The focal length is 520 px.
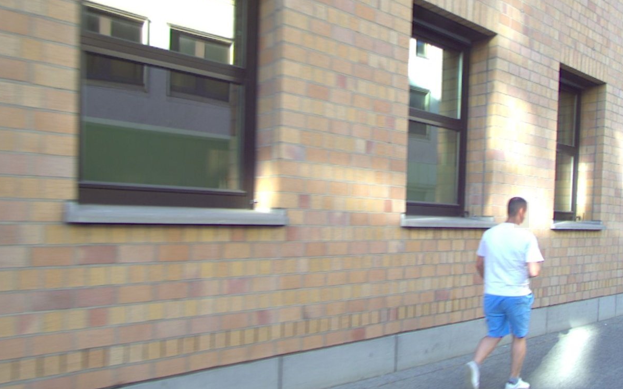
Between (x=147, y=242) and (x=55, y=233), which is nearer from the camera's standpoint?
(x=55, y=233)

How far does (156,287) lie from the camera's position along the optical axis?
338 centimetres

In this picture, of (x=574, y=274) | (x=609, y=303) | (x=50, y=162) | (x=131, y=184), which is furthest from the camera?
(x=609, y=303)

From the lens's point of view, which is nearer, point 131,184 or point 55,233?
point 55,233

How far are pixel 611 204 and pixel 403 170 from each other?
482 cm

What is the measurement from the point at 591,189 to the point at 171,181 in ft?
22.1

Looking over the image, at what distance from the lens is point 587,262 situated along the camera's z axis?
7.51m

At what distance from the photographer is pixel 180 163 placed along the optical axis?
3978 mm

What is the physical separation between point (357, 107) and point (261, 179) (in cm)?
107

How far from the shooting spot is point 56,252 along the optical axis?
300cm

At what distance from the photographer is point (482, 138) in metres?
6.12

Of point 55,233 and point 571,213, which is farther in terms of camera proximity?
point 571,213

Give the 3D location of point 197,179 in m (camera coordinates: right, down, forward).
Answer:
(-0.90, -0.11, 4.08)

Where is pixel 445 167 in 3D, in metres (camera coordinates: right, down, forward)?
(1.65, -0.31, 6.44)

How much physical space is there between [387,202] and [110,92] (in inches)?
100

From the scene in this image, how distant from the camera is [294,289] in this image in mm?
4109

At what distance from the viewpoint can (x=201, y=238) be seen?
3.60 m

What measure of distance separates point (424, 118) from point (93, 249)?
3.81 m

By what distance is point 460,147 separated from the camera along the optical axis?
6.23 m

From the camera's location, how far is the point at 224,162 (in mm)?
4173

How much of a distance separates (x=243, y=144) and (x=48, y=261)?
1804mm

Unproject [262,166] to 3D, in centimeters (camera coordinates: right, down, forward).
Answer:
(-41, -22, 426)

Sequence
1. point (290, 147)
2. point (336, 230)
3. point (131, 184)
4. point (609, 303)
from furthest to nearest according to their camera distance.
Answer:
point (609, 303)
point (336, 230)
point (290, 147)
point (131, 184)
